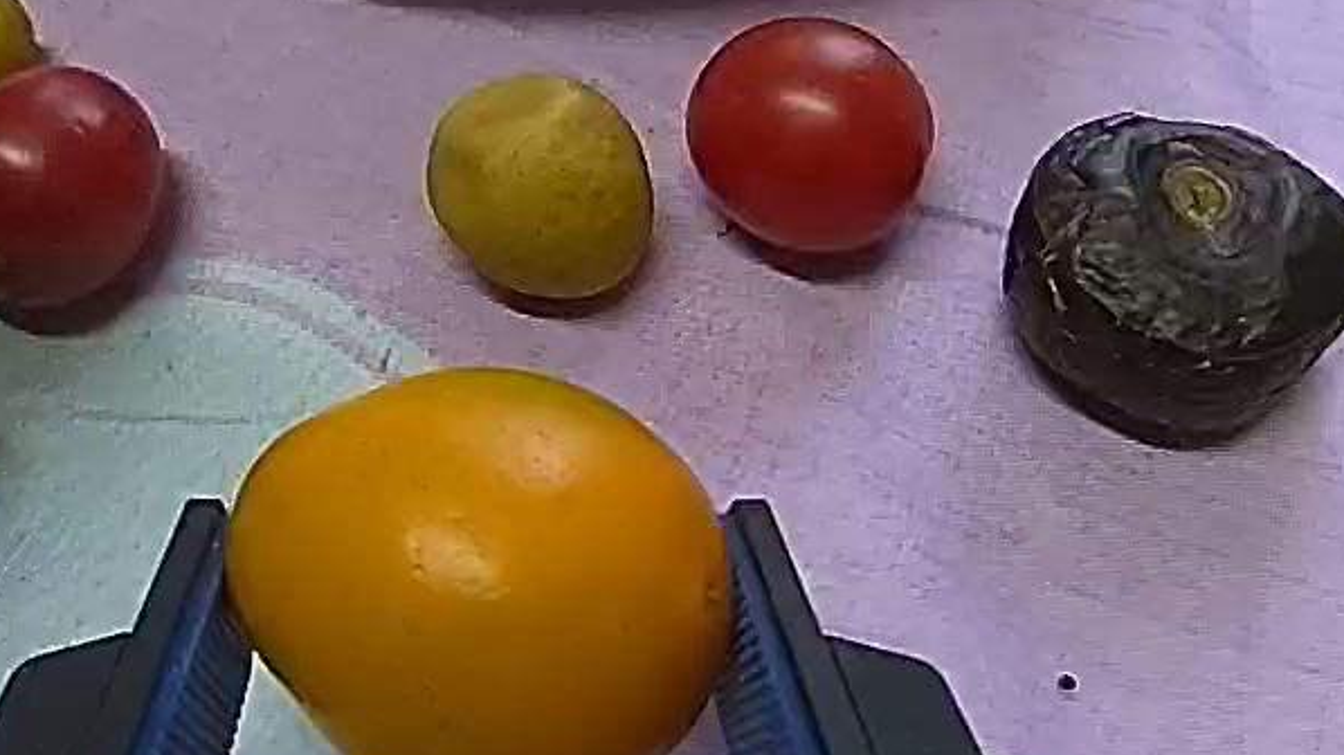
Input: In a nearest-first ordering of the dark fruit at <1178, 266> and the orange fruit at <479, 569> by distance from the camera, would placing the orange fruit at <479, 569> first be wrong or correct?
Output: Correct
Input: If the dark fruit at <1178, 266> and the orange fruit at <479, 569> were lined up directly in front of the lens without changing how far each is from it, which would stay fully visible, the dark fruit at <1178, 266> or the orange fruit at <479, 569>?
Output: The orange fruit
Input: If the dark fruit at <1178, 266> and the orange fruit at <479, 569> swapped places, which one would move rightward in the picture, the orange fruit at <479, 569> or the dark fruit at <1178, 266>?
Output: The orange fruit
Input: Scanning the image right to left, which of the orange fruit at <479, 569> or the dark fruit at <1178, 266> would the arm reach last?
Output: The orange fruit
